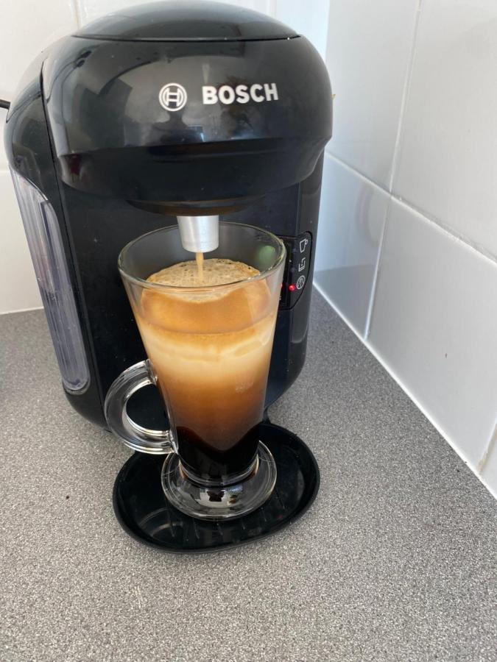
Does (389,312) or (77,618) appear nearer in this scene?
(77,618)

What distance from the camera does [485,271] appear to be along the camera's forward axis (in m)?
0.42

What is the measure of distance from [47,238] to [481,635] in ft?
1.29

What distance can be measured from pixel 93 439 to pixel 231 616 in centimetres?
21

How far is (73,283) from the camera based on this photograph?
15.4 inches

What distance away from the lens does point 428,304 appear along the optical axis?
504 millimetres

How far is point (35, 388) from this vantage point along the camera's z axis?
562mm

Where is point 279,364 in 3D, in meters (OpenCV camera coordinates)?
(0.03, 0.03, 0.48)

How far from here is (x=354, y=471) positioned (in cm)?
47

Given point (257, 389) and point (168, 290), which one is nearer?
point (168, 290)

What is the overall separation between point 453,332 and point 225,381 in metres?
0.22

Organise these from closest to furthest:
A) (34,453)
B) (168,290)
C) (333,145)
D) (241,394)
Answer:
(168,290)
(241,394)
(34,453)
(333,145)

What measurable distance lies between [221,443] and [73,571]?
0.14 metres

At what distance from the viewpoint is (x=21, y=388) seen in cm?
56

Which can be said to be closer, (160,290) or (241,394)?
(160,290)

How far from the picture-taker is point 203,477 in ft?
1.45

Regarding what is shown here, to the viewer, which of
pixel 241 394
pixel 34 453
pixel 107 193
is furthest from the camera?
pixel 34 453

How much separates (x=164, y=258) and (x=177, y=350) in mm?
73

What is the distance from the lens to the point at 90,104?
0.84 feet

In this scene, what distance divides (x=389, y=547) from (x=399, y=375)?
21 centimetres

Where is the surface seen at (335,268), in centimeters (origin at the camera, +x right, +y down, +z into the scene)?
(11, -8, 68)

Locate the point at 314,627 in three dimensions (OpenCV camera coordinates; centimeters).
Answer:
(4, 19, 35)

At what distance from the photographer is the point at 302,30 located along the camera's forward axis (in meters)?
0.61
